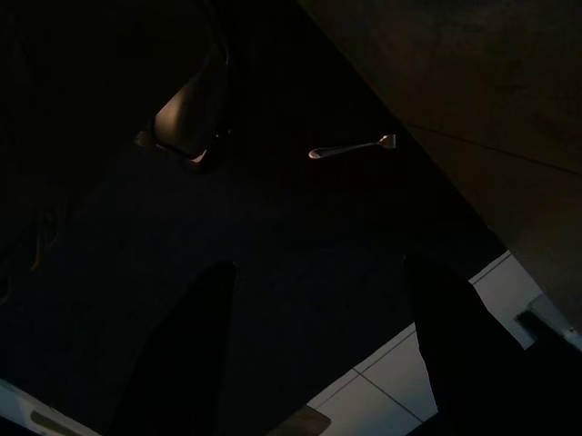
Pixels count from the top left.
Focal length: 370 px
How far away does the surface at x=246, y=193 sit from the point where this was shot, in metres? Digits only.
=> 0.623
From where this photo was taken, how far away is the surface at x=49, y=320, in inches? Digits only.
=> 26.8
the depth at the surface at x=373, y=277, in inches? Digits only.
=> 27.5
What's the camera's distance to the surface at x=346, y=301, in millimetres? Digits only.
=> 714
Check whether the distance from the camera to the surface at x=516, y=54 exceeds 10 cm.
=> yes
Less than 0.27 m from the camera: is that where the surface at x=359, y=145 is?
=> no
